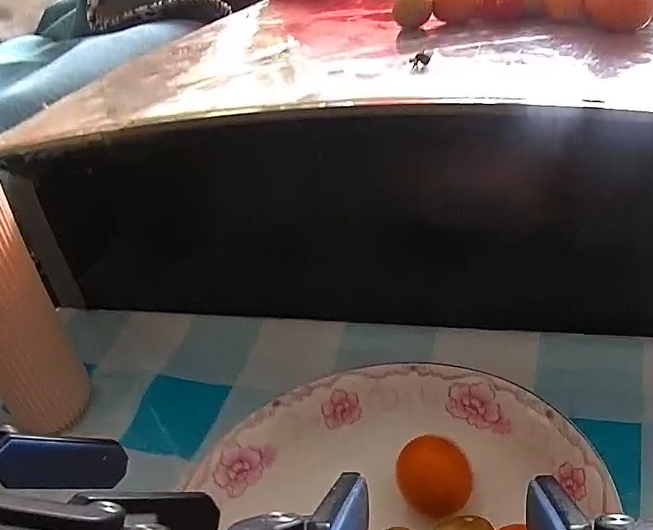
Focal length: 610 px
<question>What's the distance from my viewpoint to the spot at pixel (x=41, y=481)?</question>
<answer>The depth is 18.7 cm.</answer>
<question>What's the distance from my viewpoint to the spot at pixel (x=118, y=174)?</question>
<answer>The depth is 35.2 cm.</answer>
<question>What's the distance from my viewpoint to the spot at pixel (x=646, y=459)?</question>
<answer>The depth is 24.3 cm.</answer>
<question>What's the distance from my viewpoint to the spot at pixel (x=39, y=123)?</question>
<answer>The depth is 39.2 cm.</answer>
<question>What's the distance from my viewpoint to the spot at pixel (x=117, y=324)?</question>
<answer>The depth is 43.2 cm.</answer>
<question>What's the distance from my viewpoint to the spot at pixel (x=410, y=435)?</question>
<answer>The depth is 27.8 cm.</answer>
